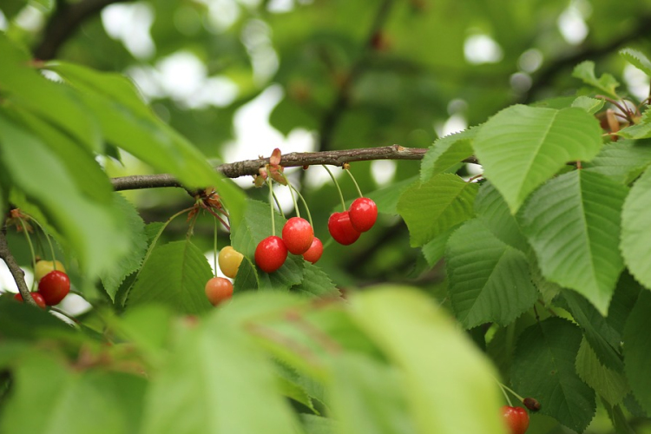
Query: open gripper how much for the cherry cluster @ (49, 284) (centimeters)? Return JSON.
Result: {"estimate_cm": 3.3}
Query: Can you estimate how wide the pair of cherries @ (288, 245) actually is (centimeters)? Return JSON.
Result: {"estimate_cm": 3.9}
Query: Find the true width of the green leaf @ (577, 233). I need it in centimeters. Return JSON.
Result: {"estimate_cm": 4.9}
